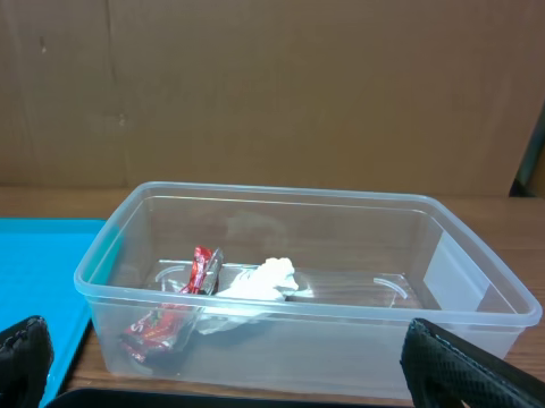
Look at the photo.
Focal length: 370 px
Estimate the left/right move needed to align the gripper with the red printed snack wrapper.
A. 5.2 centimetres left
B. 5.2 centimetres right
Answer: A.
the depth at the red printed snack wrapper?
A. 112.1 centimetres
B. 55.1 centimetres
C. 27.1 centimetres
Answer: C.
